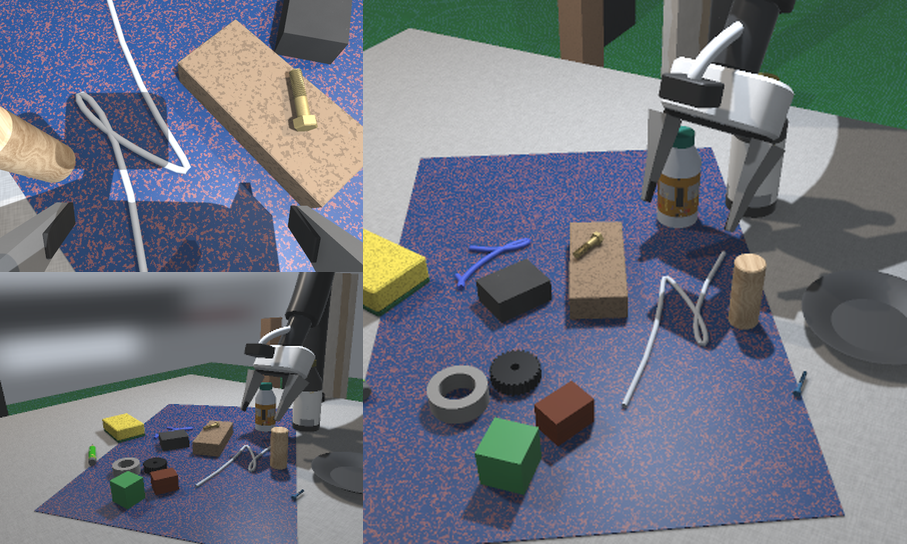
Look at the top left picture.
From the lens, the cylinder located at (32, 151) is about 145 millimetres away.
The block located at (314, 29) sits 192 millimetres from the camera.
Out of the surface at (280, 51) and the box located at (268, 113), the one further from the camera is the surface at (280, 51).
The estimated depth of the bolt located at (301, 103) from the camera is 161 millimetres.
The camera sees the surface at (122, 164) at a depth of 189 millimetres.
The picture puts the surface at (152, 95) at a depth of 211 millimetres.
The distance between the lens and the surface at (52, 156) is 165 millimetres.
